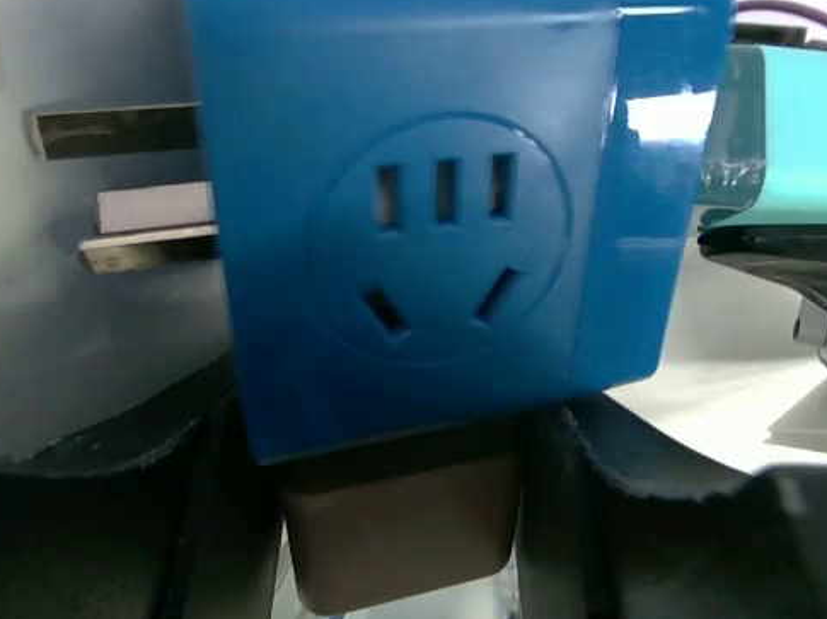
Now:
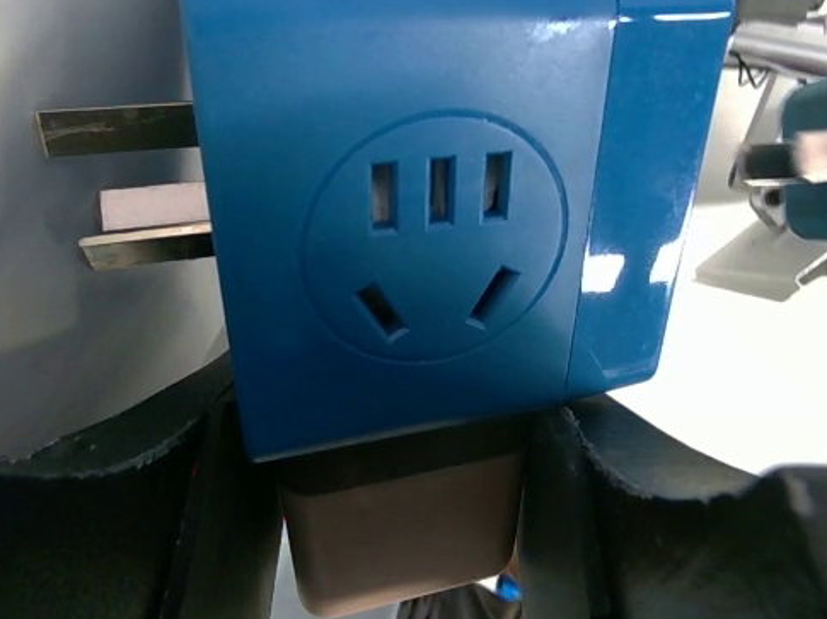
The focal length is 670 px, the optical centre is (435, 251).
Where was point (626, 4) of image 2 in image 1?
moved
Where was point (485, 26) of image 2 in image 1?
moved
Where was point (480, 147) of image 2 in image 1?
moved
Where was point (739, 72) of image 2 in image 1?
hidden
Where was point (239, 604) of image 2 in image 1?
on the gripper
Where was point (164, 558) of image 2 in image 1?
on the gripper
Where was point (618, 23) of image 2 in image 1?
moved
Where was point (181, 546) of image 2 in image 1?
on the gripper
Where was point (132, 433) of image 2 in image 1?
on the gripper
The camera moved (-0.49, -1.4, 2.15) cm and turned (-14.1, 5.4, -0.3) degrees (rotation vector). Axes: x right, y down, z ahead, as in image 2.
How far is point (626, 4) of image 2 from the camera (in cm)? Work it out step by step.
Match in image 1: it moved, so can't triangulate
Depth by eye: about 6.9 cm
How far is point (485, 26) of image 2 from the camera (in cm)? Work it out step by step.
Match in image 1: it moved, so can't triangulate
Depth by eye: about 6.5 cm
